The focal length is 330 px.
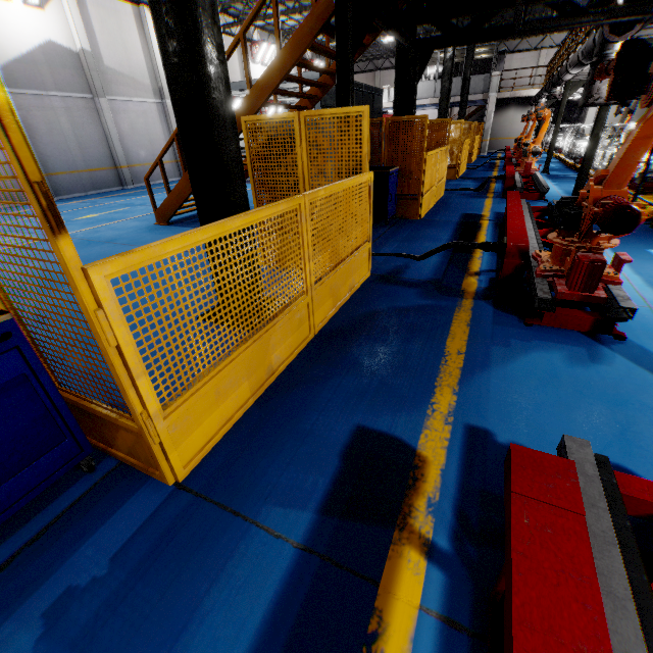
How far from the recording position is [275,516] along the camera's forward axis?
1951 mm

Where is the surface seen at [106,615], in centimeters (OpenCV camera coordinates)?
(-106, 140, 158)

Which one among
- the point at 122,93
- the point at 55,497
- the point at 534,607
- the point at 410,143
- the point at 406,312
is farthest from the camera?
the point at 122,93

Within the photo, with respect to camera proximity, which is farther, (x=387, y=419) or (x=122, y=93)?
(x=122, y=93)

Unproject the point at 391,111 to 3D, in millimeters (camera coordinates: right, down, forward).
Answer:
(6877, -22797, 34656)

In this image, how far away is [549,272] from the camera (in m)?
3.83

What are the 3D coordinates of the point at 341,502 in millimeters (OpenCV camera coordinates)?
(91, 1082, 2008)

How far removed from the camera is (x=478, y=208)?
9109mm

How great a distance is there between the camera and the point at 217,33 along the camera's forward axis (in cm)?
294

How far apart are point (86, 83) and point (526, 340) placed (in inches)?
826

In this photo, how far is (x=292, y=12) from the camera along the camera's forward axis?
60.9 feet

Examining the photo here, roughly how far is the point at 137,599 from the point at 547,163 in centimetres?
1894

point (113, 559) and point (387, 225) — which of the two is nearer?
point (113, 559)

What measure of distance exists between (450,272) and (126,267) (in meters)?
4.63

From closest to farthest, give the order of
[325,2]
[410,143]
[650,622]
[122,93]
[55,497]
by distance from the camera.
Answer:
1. [650,622]
2. [55,497]
3. [325,2]
4. [410,143]
5. [122,93]

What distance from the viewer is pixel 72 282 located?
1436 millimetres

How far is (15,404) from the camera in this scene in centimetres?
181

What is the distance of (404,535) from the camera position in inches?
72.0

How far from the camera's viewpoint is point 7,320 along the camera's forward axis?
67.0 inches

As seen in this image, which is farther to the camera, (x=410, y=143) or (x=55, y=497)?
(x=410, y=143)

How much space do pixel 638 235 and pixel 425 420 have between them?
6991 mm

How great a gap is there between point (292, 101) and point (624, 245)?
82.6 feet

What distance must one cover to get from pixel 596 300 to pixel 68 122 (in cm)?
2044
